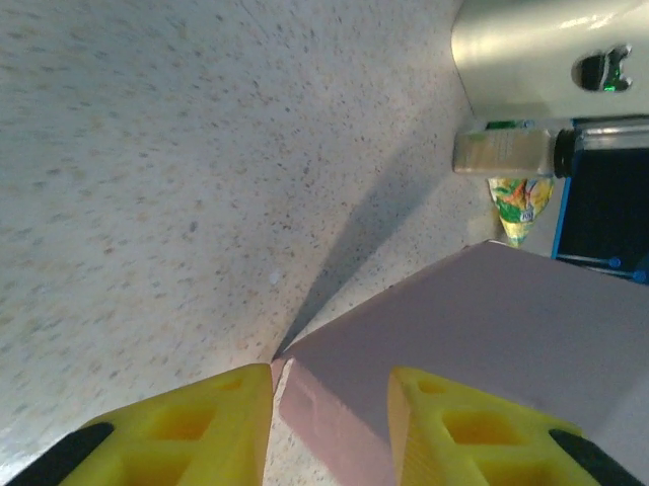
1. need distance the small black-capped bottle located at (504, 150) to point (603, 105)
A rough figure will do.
approx. 9 cm
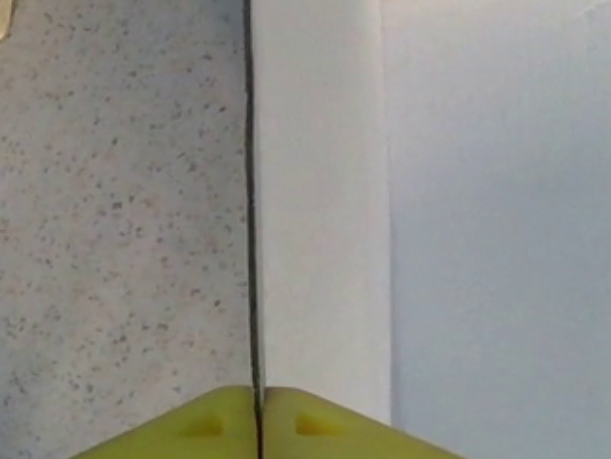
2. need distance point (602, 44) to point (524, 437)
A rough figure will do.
approx. 14 cm
